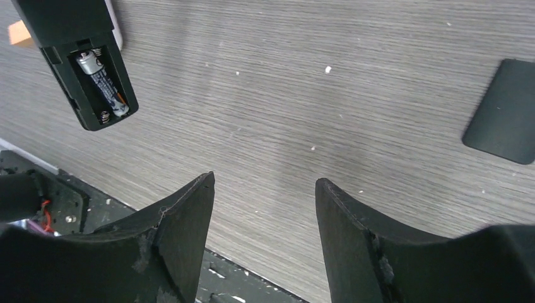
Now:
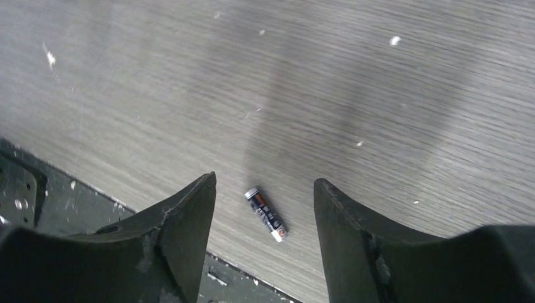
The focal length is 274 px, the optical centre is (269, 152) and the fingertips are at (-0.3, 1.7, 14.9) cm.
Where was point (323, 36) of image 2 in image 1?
[279, 71]
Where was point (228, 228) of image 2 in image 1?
[222, 226]
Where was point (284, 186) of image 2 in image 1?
[261, 187]
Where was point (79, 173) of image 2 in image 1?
[113, 191]
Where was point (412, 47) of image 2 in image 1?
[340, 73]
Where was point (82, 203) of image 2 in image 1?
[114, 216]
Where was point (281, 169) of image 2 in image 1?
[258, 174]
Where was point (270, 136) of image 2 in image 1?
[248, 149]
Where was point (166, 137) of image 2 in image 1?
[174, 157]
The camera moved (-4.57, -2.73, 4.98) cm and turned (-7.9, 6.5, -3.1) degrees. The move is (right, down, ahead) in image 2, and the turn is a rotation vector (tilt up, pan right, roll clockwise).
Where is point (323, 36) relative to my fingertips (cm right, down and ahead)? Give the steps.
In image 1: (279, 71)
Lens distortion: small
Without the rotation = (279, 71) rotated by (7.9, -6.5, 3.1) degrees = (253, 28)
Disparity in x = 253 - 323 = -70 px
Pixels from centre = 253 - 269 = -16 px
Depth = (focal length * move right - pixels from centre * move ahead) / disparity = (274 * (-4.57) - (-16) * 4.98) / (-70) = (-1252.18 - (-79.68)) / (-70) = -1172.5 / (-70) = 16.8 cm
Right of the camera = (x - centre x) * depth / focal length = (323 - 269) * 16.8 / 274 = 3.3 cm
Down from the camera = (y - centre y) * depth / focal length = (36 - 152) * 16.8 / 274 = -7.1 cm
From the fingertips = (right, down, depth) - fingertips = (3.3, -7.1, 16.8) - (-0.3, 1.7, 14.9) = (3.6, -8.8, 1.9) cm
If I closed now, would that point be between the fingertips? no
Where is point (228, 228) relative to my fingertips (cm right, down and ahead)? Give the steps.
In image 1: (222, 226)
Lens distortion: small
Without the rotation = (222, 226) rotated by (7.9, -6.5, 3.1) degrees = (188, 185)
Disparity in y = 185 - 228 = -43 px
Pixels from centre = 185 - 152 = 33 px
Depth = (focal length * move down - pixels from centre * move ahead) / disparity = (274 * (-2.73) - 33 * 4.98) / (-43) = (-748.02 - 164.34) / (-43) = -912.36 / (-43) = 21.2 cm
Right of the camera = (x - centre x) * depth / focal length = (228 - 269) * 21.2 / 274 = -3.2 cm
Down from the camera = (y - centre y) * depth / focal length = (228 - 152) * 21.2 / 274 = 5.9 cm
From the fingertips = (right, down, depth) - fingertips = (-3.2, 5.9, 21.2) - (-0.3, 1.7, 14.9) = (-2.9, 4.2, 6.3) cm
If I closed now, would that point be between the fingertips? no
